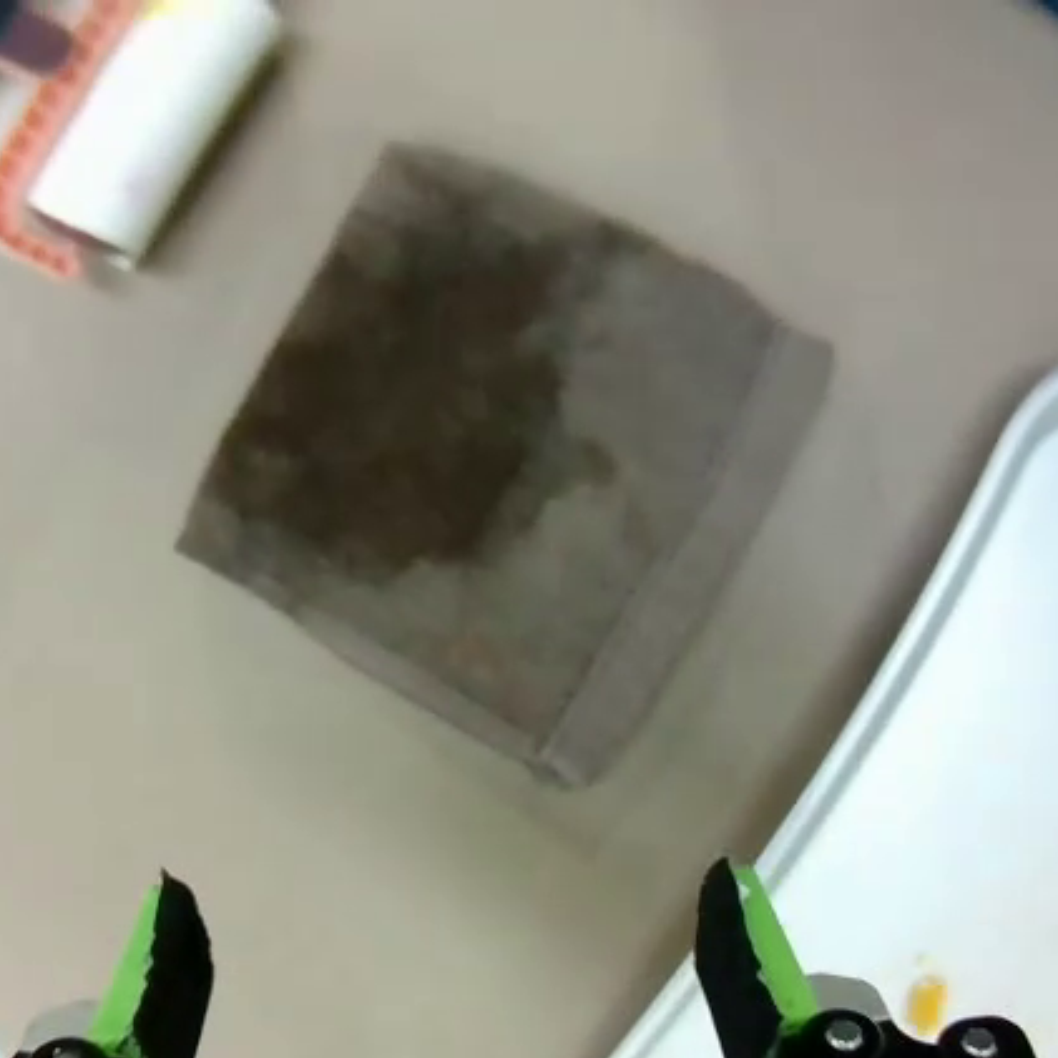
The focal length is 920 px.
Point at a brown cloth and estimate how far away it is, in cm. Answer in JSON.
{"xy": [506, 451], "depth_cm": 27.8}
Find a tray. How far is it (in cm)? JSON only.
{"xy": [1003, 818], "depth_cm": 25.0}
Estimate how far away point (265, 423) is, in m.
0.29
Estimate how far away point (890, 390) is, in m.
0.26
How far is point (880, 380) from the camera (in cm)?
25.6
